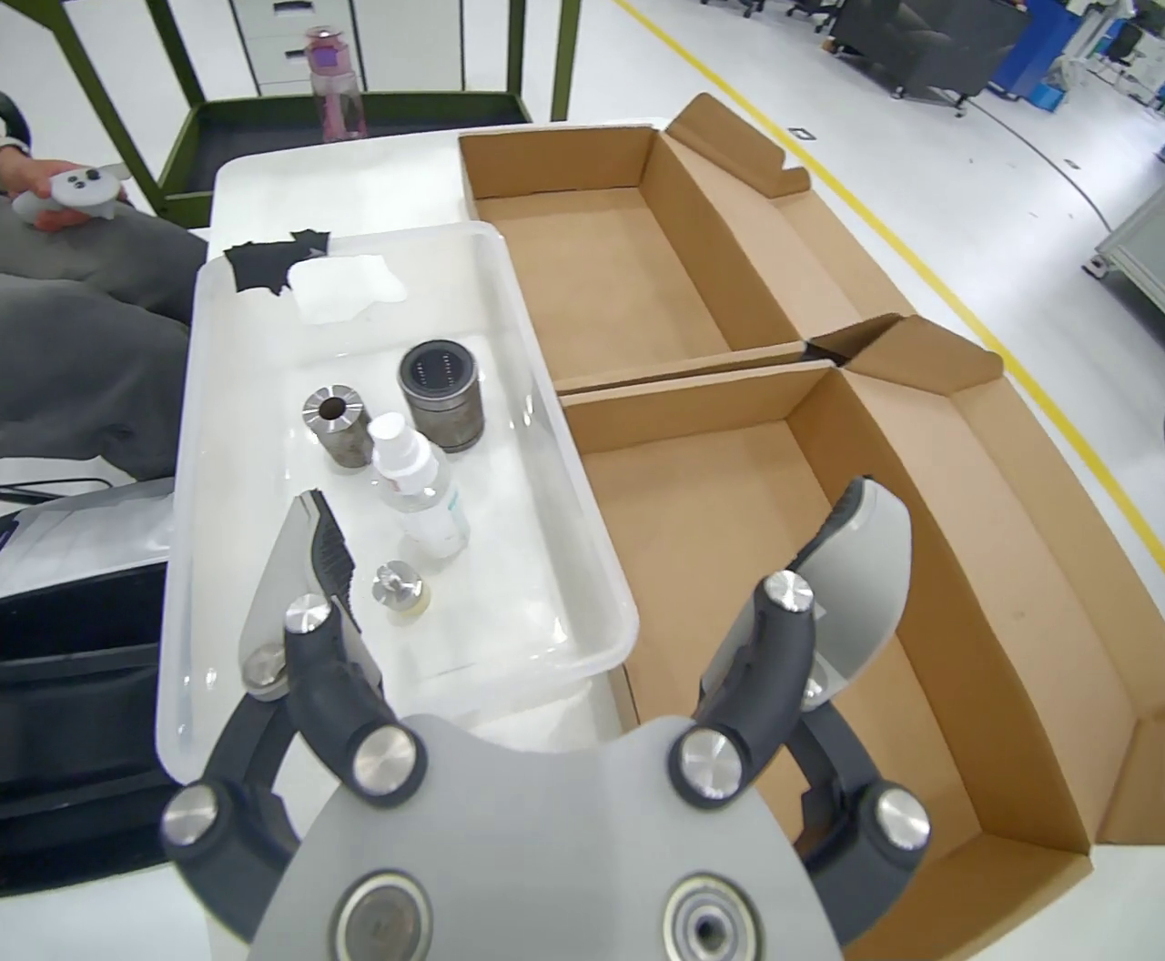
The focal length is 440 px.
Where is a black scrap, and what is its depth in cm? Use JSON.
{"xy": [263, 259], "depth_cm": 27.9}
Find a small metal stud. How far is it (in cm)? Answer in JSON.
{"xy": [398, 590], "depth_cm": 23.9}
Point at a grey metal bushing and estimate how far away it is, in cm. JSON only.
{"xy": [331, 426], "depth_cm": 27.8}
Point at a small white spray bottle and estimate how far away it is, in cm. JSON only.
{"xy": [418, 485], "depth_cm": 20.7}
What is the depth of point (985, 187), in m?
2.14
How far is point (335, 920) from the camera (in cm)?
4.3
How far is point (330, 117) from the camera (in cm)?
71.1
